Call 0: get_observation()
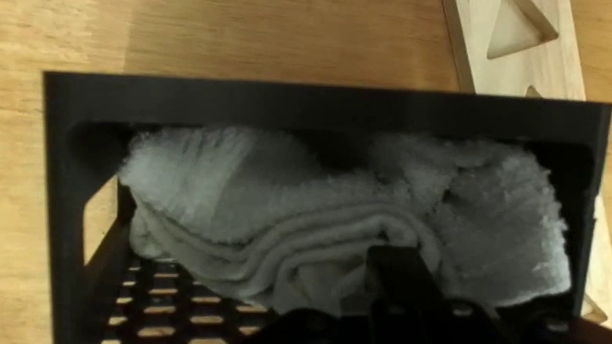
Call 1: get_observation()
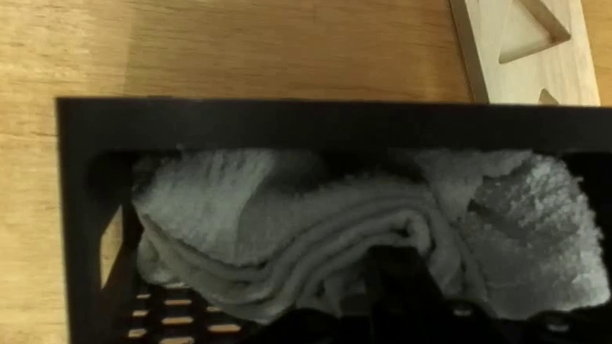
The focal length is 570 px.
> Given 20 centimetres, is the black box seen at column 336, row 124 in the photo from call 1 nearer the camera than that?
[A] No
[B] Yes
B
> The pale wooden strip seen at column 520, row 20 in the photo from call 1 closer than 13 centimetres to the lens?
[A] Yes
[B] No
B
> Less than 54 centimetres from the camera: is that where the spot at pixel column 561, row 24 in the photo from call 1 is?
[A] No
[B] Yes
B
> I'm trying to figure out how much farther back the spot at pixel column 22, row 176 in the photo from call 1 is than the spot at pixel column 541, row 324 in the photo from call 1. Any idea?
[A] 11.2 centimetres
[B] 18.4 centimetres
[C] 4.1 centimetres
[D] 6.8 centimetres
A
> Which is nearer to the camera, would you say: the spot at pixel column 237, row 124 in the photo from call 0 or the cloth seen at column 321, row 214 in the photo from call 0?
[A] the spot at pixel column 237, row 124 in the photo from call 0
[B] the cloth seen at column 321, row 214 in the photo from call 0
A
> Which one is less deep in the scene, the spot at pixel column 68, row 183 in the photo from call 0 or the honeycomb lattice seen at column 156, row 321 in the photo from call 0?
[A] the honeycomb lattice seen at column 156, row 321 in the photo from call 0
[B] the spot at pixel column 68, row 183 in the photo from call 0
B
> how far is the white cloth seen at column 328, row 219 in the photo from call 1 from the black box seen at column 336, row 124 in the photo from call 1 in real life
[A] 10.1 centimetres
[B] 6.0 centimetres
B
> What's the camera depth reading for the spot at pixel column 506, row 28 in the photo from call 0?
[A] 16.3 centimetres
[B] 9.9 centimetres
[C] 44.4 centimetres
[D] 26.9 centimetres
D
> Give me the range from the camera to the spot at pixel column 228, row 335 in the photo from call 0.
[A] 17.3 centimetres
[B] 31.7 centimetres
A
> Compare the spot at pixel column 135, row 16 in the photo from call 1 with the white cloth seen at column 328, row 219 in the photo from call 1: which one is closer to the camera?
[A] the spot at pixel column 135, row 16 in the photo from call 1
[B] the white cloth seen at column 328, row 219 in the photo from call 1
B
